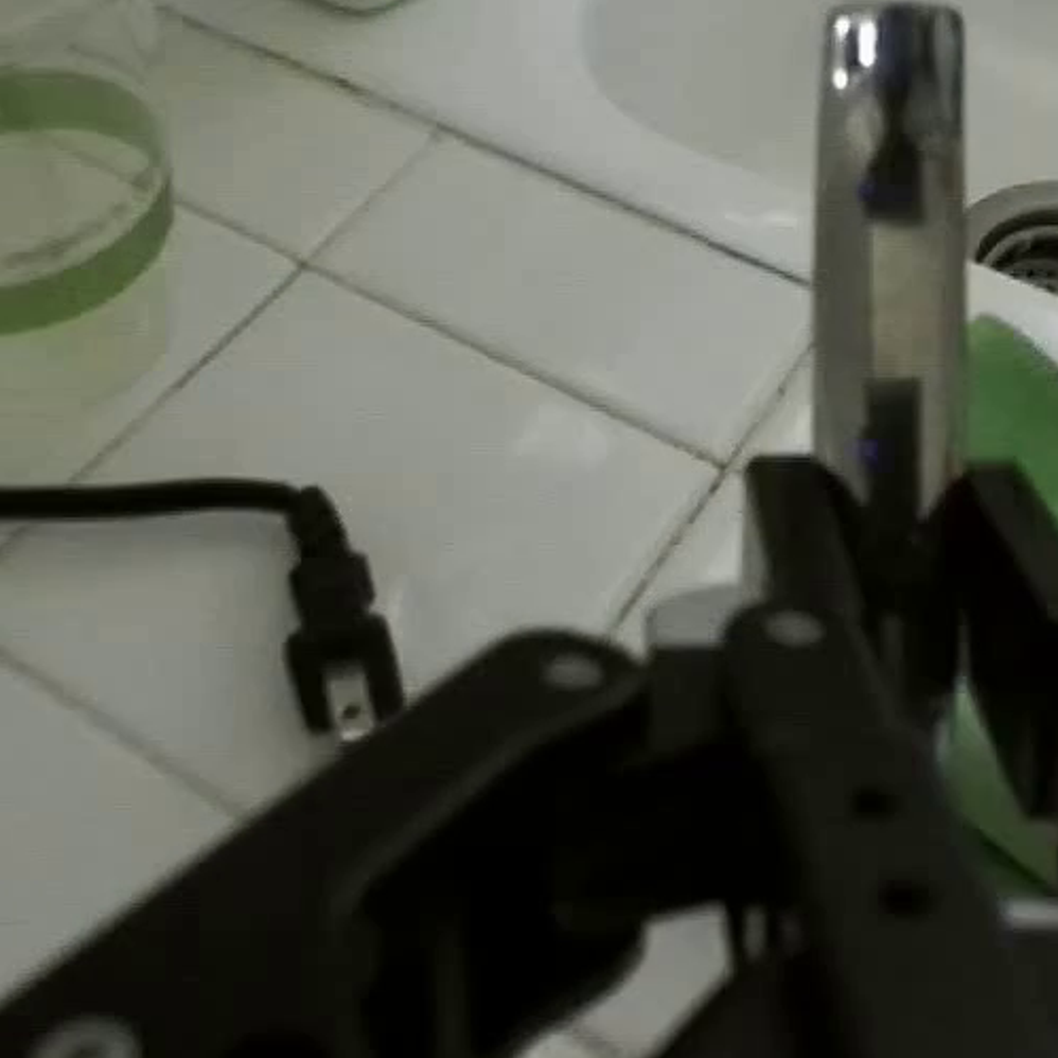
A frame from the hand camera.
What would the metal utensil measure tip to tip? Give it in centimeters. Roughly is fine. Use a full sentence.
=> The maximum extent of the metal utensil is roughly 6 centimetres.
